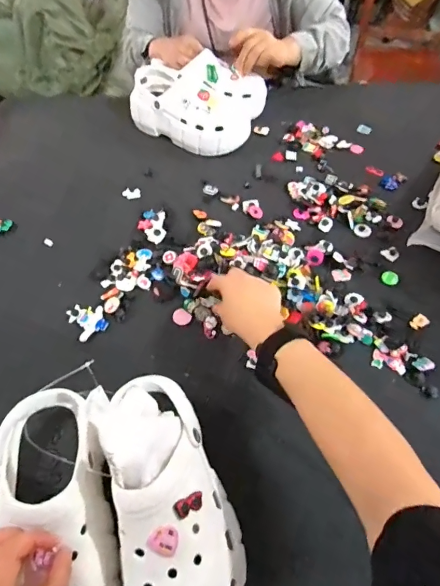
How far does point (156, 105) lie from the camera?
2.615ft

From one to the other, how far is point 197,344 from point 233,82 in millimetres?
572

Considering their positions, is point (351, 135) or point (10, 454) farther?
point (351, 135)

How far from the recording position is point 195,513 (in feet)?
1.23

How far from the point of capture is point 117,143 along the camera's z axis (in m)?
0.84

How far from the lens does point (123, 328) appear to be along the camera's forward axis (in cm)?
57.9

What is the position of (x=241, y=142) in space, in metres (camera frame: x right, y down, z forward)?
(0.043, -0.299, 0.814)

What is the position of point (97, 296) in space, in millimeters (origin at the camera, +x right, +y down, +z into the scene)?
(-182, 5, 612)

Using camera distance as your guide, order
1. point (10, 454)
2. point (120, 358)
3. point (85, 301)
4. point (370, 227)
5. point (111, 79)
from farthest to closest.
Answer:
1. point (111, 79)
2. point (370, 227)
3. point (85, 301)
4. point (120, 358)
5. point (10, 454)

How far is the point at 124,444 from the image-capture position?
36.2 centimetres

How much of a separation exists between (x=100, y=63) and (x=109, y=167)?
56.93 inches

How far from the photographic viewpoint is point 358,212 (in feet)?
2.34

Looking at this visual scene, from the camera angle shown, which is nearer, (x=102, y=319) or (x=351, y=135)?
(x=102, y=319)

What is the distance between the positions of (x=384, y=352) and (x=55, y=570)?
444 millimetres

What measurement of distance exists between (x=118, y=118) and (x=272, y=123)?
0.33 m

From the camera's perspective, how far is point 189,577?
34.5cm

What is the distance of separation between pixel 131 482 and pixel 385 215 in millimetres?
599

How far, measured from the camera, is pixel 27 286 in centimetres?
62.6

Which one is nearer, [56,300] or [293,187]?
[56,300]

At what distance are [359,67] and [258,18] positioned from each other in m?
1.15

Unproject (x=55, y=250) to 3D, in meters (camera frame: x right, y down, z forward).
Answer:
(-0.268, -0.069, 0.670)

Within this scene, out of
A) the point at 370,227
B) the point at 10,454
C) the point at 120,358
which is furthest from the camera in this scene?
the point at 370,227

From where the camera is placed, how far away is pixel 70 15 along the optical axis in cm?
184.6
